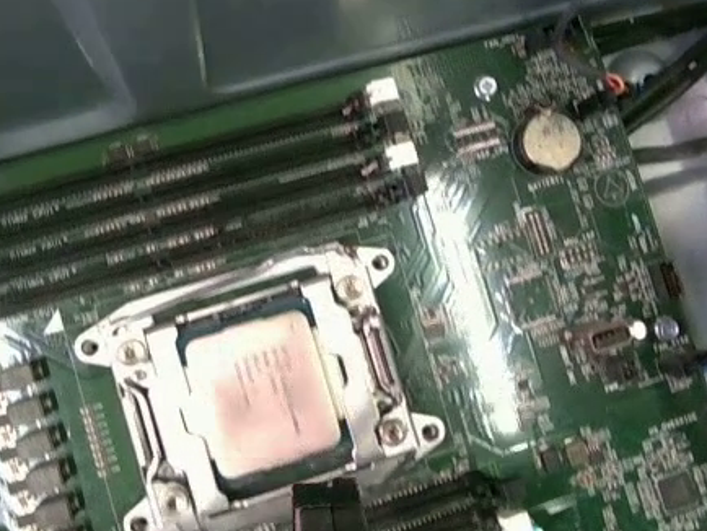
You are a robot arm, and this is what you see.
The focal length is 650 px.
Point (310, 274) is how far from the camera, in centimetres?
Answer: 20.2 cm
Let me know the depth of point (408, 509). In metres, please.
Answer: 0.204 m
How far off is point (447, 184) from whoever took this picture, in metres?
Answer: 0.217 m
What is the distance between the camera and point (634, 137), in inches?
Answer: 9.8 in
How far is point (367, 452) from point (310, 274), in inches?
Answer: 2.2 in
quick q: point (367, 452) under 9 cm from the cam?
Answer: no
